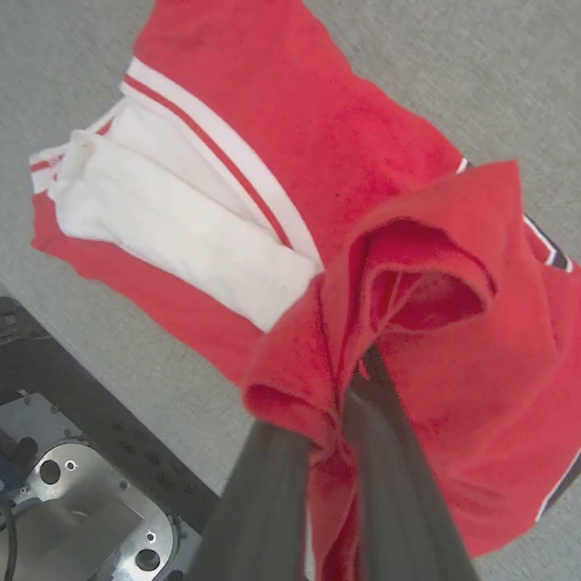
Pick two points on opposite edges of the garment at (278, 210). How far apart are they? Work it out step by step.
Actual size ~ 25.1 cm
Edge pixels: (135, 43), (541, 514)
Apparent size = sqrt((541 - 135)**2 + (514 - 43)**2) = 622 px
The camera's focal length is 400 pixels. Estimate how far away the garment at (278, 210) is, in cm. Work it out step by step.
Depth = focal length * actual size / apparent size = 400 * 25.1 / 622 = 16.1 cm
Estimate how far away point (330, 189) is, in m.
0.17
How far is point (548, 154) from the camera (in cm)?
17.2
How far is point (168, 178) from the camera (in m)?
0.17
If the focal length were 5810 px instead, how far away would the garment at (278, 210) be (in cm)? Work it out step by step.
Depth = focal length * actual size / apparent size = 5810 * 25.1 / 622 = 234.5 cm
